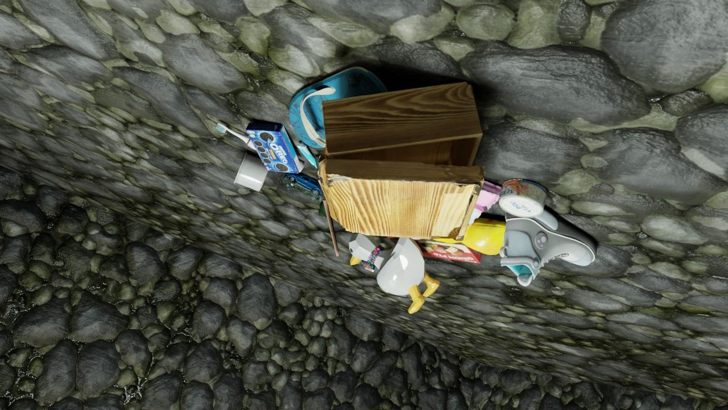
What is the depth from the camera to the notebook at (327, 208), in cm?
124.1
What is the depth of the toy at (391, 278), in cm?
139.4
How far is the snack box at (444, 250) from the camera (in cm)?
140.1
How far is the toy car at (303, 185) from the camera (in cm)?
135.7
